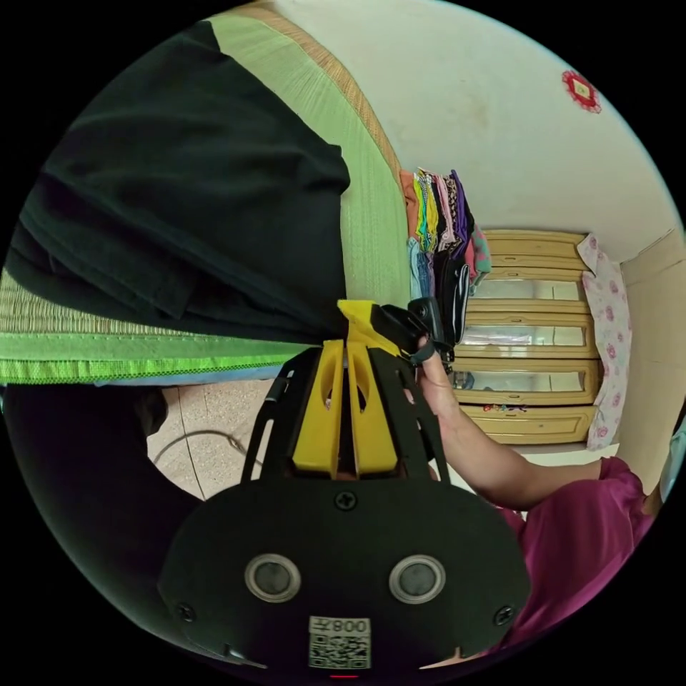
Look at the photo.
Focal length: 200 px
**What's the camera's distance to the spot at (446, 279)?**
Approximately 111.3 cm.

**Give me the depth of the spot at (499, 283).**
Approximately 211.5 cm.

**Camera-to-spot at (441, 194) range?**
Approximately 111.1 cm.

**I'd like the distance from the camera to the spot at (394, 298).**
Approximately 91.2 cm.

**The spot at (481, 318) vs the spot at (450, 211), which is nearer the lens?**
The spot at (450, 211).

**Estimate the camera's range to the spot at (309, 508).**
Approximately 4.6 cm.

